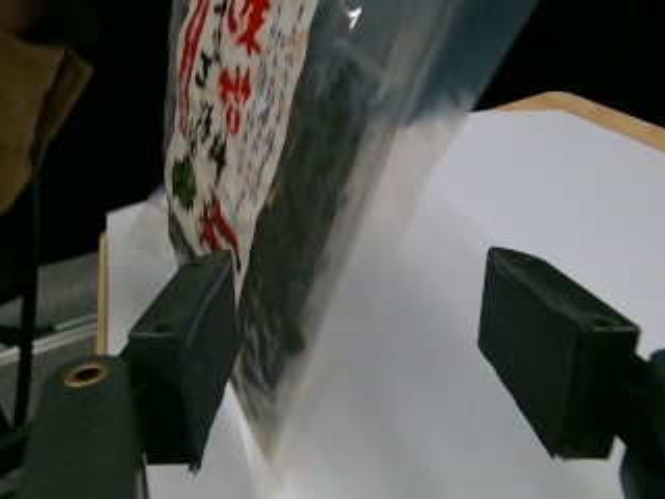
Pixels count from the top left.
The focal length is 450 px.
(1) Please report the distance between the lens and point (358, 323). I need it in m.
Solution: 0.298 meters.
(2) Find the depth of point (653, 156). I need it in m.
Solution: 0.414 meters.
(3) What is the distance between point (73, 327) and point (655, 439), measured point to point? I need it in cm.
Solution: 143.2 centimeters.
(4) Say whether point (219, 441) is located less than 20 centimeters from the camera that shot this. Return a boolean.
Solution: False
